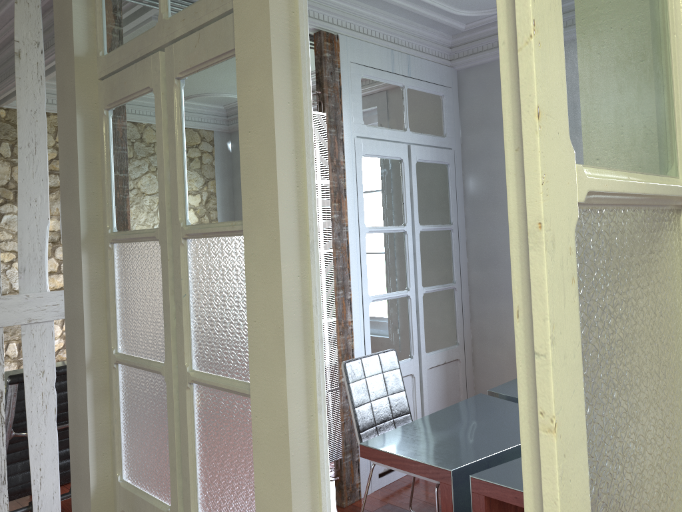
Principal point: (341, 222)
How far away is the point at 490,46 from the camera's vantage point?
4211 millimetres

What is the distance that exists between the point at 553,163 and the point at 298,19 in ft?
3.42

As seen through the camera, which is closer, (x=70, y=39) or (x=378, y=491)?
(x=70, y=39)

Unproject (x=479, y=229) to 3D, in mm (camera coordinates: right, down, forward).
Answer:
(1030, 44, 4376)

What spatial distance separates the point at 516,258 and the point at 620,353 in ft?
0.66

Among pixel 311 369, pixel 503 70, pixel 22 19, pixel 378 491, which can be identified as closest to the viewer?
pixel 503 70

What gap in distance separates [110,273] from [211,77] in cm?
88

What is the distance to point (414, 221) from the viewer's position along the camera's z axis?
402cm

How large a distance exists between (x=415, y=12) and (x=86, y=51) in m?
2.28

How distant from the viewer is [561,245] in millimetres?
478

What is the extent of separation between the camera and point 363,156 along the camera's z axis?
12.2 ft

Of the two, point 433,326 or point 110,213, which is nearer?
point 110,213

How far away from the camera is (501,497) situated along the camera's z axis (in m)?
2.08

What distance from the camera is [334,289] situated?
11.3ft

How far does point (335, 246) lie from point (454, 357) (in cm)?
145

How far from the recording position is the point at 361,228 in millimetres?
3639

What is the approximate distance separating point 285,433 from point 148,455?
2.91 ft

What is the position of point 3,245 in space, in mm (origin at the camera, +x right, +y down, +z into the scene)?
(-2795, 188, 4887)

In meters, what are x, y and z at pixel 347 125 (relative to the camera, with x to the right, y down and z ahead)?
(0.04, -0.60, 3.59)

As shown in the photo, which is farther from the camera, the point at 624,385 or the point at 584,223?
the point at 624,385

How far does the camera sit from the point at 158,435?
192 cm

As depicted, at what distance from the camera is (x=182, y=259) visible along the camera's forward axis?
70.0 inches

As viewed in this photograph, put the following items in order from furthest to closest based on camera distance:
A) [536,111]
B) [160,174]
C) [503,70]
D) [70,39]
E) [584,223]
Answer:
[70,39]
[160,174]
[584,223]
[503,70]
[536,111]
